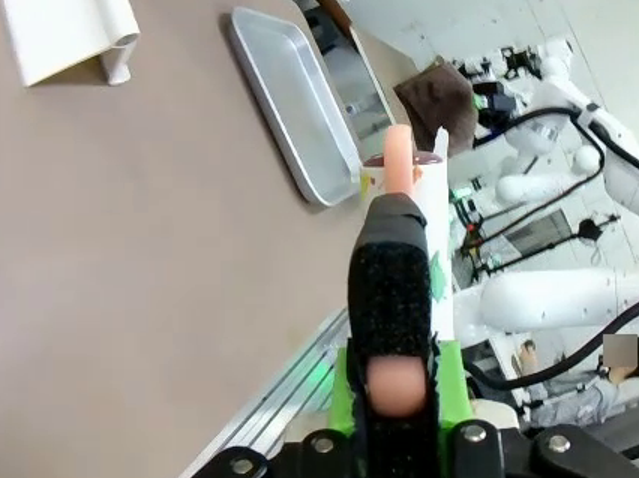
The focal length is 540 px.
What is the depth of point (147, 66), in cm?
55.7
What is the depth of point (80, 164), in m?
0.419
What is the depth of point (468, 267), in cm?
257.2
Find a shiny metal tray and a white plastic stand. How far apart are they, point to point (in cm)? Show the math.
Shiny metal tray: at (276, 54), depth: about 93.6 cm
White plastic stand: at (69, 17), depth: about 38.6 cm
Gap across the image: about 16.0 cm
Depth gap = 93.6 - 38.6 = 55.0 cm
Distance = sqrt(gap across the image^2 + depth gap^2) = sqrt(16.0^2 + 55.0^2) = 57.3 cm
